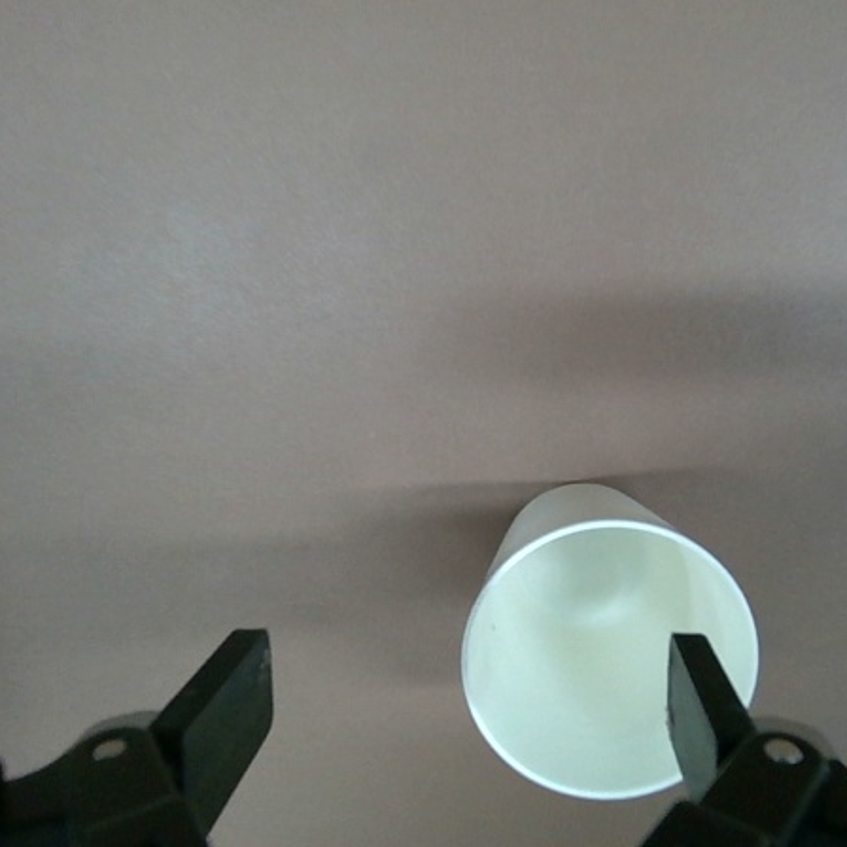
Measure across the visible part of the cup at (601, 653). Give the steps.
Real size ≈ 8.8 cm
Edge pixels: (519, 772), (683, 536)
Size in the image = sqrt((683 - 519)^2 + (772 - 536)^2) = 287 px
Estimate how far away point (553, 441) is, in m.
0.264
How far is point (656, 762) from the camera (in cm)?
20.0
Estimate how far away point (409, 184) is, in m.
0.250
